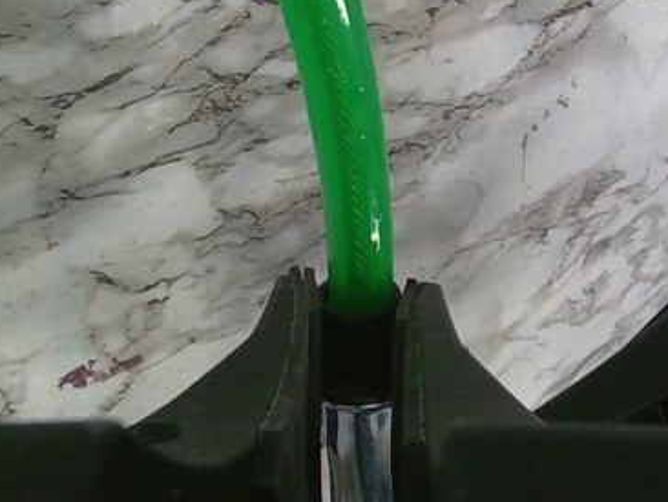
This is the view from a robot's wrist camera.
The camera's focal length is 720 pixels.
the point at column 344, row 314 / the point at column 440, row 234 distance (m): 0.178
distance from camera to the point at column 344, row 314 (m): 0.126
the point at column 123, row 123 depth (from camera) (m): 0.184
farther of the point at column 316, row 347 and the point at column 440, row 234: point at column 440, row 234
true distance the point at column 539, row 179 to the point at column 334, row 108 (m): 0.239
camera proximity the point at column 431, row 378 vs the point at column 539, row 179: point at column 431, row 378
